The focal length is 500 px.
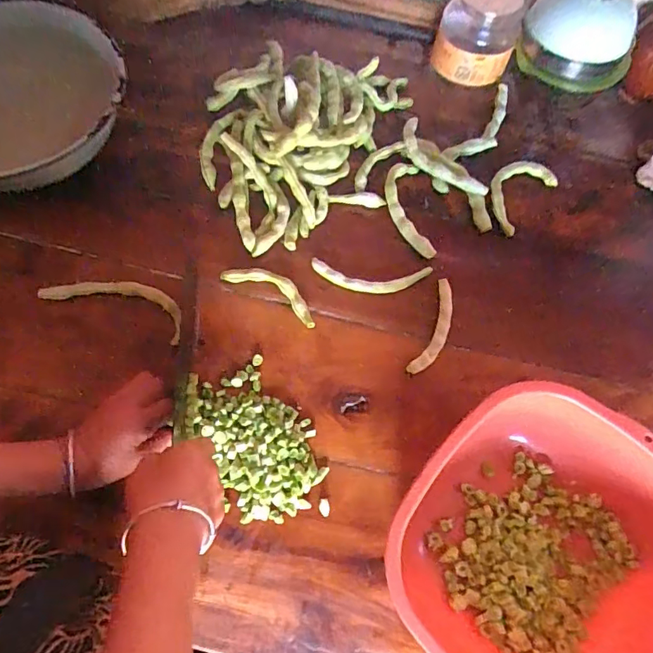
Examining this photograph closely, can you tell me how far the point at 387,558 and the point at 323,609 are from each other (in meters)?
0.12

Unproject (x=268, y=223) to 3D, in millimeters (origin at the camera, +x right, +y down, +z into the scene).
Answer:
(-71, -125, 614)

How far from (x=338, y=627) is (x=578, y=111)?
727 millimetres

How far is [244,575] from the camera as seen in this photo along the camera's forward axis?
49.1 centimetres

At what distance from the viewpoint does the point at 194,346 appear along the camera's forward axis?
561mm

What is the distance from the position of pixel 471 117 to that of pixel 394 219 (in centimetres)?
26.6

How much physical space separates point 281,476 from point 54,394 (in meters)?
0.27

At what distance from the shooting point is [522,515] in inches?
20.43

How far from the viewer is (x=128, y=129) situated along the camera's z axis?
668mm

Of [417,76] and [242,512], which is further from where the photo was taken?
[417,76]

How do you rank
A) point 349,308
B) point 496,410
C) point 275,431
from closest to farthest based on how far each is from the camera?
point 496,410, point 275,431, point 349,308

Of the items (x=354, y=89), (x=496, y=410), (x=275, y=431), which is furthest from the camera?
(x=354, y=89)

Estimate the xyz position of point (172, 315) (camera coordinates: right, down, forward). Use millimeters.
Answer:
(-175, -12, 569)

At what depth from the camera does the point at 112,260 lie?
615mm

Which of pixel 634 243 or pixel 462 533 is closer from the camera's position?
pixel 462 533

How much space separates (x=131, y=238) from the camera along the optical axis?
62.1cm

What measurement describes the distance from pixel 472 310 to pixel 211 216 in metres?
0.33

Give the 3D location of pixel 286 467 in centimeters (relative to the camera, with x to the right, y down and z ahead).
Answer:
(-4.2, 14.7, 51.9)

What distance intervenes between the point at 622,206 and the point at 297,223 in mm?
416

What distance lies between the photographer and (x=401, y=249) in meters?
0.61

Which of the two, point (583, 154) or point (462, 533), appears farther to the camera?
point (583, 154)

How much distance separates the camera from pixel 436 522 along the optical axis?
522 millimetres

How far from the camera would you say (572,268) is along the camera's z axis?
0.62 meters
